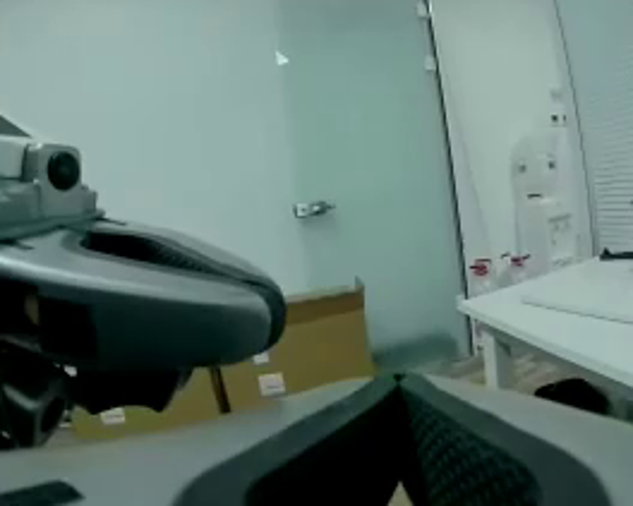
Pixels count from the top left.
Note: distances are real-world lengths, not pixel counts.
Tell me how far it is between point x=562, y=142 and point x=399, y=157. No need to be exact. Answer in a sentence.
That's roughly 1.3 metres.
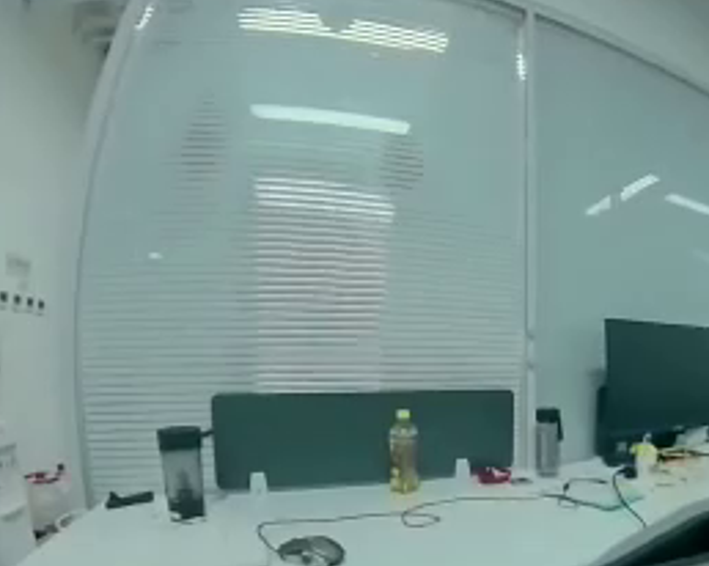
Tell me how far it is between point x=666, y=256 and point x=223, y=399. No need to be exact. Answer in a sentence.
That's roughly 1.6 metres.
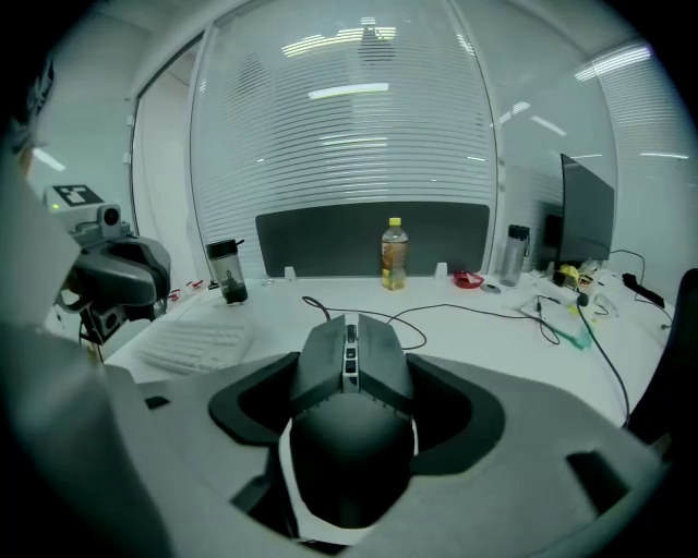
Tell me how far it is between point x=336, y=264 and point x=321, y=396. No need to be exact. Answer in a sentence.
That's roughly 0.5 metres.
